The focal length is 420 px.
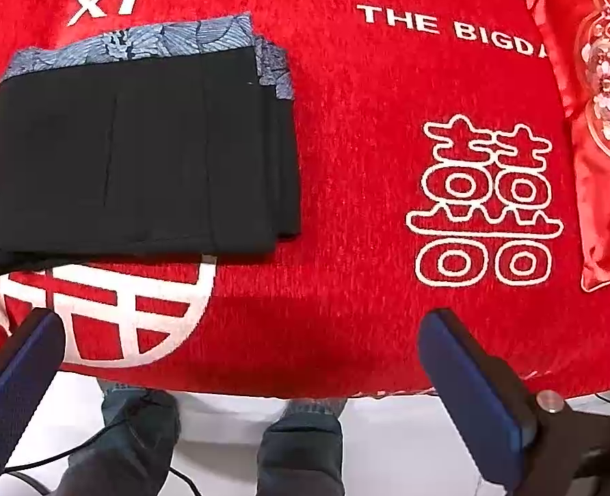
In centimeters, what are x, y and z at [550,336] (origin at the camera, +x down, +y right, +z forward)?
(10.5, 27.3, 40.2)

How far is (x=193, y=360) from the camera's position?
37.7 cm

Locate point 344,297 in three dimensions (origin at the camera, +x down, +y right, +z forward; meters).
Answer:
(0.045, 0.036, 0.375)

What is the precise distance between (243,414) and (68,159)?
67.5 cm

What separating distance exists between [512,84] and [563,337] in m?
0.291

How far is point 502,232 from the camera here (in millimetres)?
395

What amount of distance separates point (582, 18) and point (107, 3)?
577 mm

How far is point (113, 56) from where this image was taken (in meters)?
0.303

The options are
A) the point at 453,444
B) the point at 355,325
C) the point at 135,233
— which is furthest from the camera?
the point at 453,444

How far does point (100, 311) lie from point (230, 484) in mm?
644

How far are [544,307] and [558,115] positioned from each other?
0.224 metres

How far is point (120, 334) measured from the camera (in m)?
0.363

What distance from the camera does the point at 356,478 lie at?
829 millimetres

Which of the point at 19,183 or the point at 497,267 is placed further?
the point at 497,267

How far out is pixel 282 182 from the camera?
32.2 centimetres

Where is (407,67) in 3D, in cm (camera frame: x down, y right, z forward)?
(-18.5, 11.3, 40.6)

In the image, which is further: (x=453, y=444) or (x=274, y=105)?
(x=453, y=444)

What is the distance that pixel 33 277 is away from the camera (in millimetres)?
350

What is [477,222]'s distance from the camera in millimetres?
392

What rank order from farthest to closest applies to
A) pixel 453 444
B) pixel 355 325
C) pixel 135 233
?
pixel 453 444
pixel 355 325
pixel 135 233

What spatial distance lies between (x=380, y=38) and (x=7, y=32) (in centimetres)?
45.5

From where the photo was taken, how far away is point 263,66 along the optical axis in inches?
12.53
